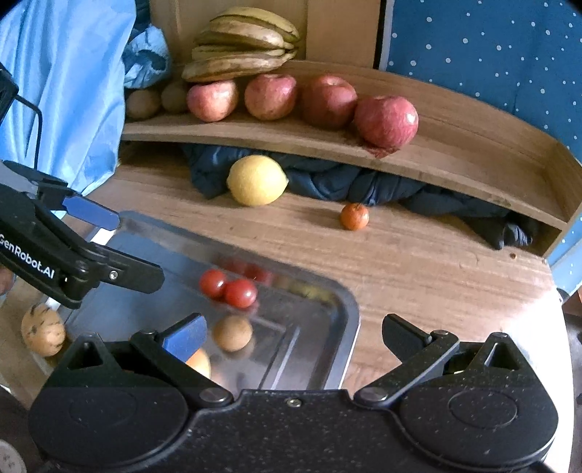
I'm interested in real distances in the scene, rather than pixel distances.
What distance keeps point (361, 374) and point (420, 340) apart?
0.382ft

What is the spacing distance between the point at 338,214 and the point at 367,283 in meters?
0.09

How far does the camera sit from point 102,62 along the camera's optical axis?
239mm

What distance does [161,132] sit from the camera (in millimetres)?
305

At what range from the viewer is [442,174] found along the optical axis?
25.0cm

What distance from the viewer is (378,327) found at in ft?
0.71

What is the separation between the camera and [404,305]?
22.8cm

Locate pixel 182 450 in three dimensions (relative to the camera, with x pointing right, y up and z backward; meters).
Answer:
(-0.021, -0.037, -0.037)

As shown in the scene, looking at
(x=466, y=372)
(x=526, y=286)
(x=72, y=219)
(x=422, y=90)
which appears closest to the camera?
(x=466, y=372)

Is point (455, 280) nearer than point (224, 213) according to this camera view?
Yes

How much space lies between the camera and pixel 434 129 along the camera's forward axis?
29.7cm

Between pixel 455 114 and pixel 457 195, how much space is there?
0.374 feet

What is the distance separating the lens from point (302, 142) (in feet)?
0.91

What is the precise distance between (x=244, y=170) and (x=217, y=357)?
0.18 metres

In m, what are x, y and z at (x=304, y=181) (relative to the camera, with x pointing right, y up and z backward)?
(0.012, 0.080, -0.309)

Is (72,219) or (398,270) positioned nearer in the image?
(398,270)

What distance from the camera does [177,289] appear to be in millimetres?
234

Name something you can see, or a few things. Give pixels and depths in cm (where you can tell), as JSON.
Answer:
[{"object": "lemon", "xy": [256, 179], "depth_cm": 27.1}, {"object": "table", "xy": [418, 262], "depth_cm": 25.8}, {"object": "small orange-red fruit", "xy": [354, 216], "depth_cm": 27.2}, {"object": "dark cloth", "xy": [363, 185], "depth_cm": 29.6}, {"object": "pale striped fruit", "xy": [43, 329]}]
